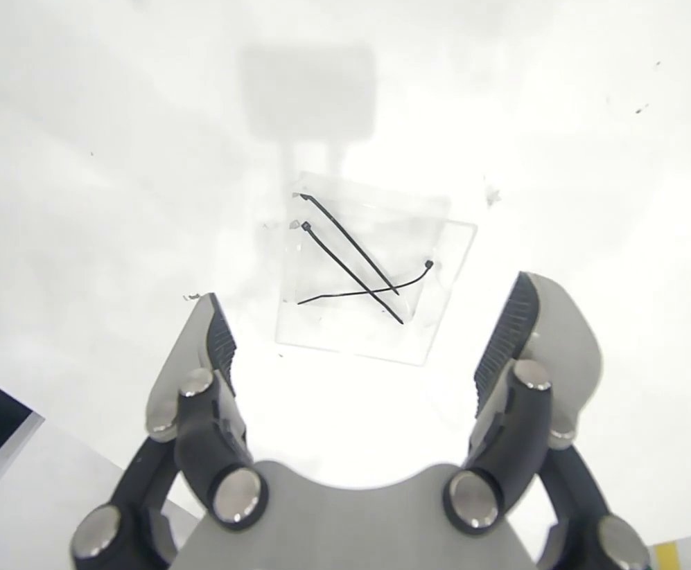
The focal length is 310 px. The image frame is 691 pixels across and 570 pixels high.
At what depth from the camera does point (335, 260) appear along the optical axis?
19.7 centimetres

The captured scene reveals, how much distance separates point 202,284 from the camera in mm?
214

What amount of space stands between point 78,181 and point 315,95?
14.7 centimetres

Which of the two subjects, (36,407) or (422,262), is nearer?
(422,262)

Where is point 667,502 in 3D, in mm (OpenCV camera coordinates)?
(324, 218, 300)

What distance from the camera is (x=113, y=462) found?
31.7cm

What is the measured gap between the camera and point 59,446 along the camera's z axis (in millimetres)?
1443

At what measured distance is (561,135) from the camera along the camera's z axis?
15.9 centimetres

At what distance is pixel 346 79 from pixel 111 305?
8.50 inches

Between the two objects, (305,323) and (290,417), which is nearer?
(305,323)

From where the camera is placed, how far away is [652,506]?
0.305m

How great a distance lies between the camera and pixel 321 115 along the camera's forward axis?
0.161 m

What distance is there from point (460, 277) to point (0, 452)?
1.977 ft

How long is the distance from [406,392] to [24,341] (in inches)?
11.66

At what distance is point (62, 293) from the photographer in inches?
8.78

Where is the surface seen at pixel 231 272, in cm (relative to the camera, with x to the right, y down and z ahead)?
(-7.5, -0.9, 20.8)

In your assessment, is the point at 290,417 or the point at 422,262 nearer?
the point at 422,262
